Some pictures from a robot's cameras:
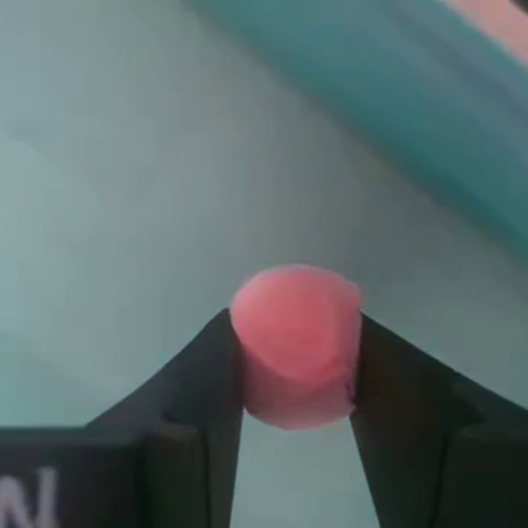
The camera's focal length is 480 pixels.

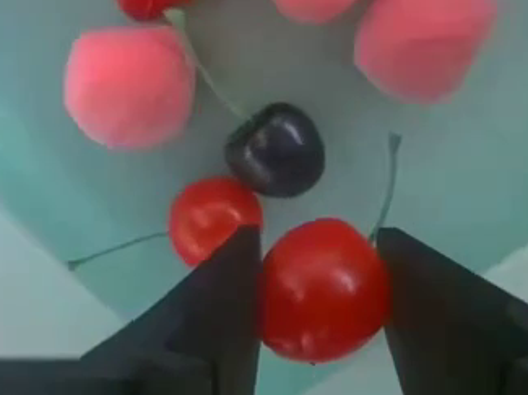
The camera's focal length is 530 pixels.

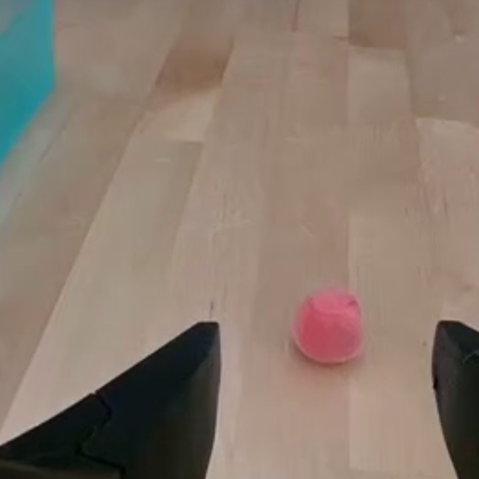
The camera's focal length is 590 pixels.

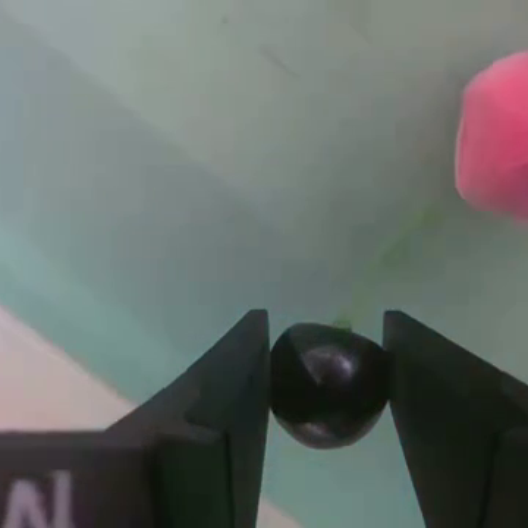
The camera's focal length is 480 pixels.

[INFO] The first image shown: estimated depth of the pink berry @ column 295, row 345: 9 cm
